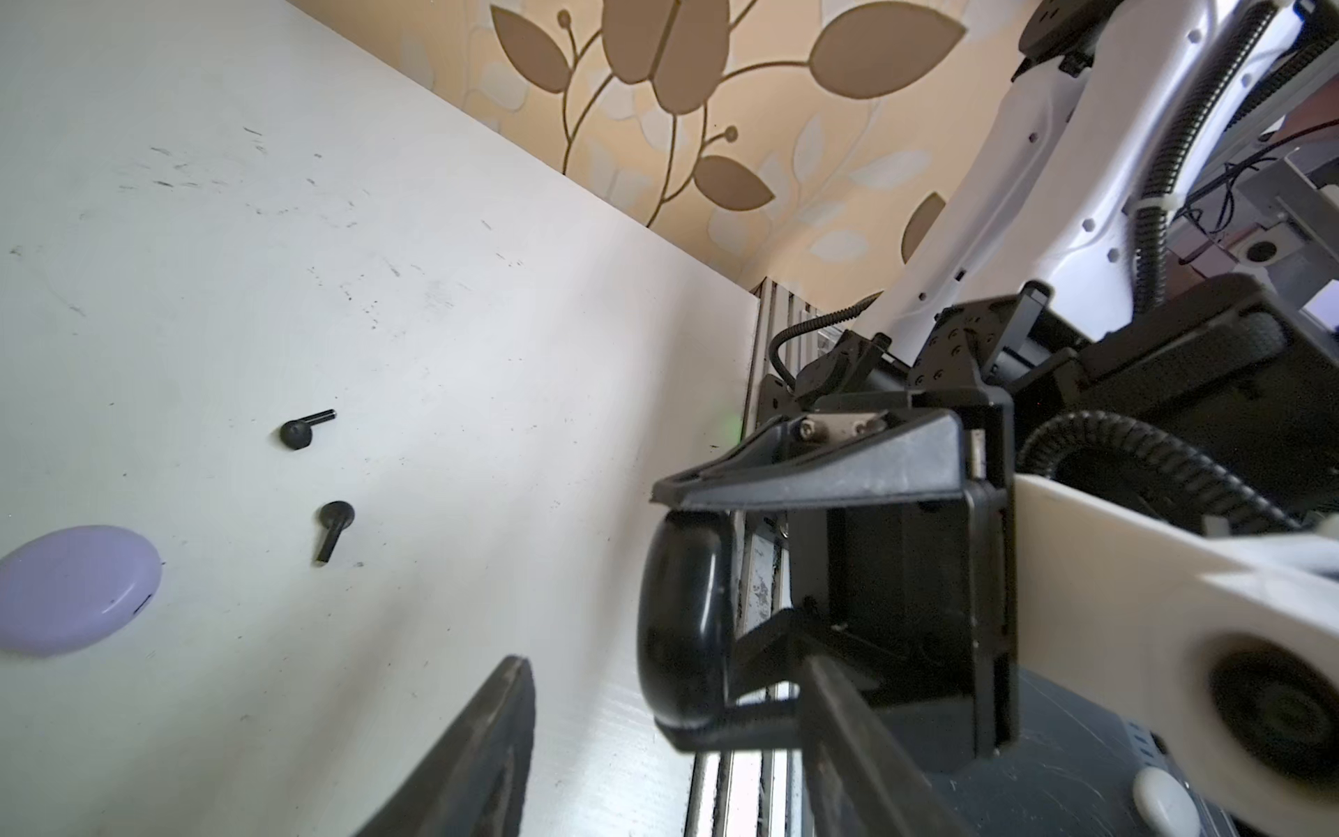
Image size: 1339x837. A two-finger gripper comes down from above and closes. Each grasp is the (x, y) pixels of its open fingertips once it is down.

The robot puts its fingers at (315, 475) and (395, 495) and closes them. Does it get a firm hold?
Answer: No

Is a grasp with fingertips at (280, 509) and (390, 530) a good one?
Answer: Yes

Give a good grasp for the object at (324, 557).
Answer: [[295, 513], [374, 531]]

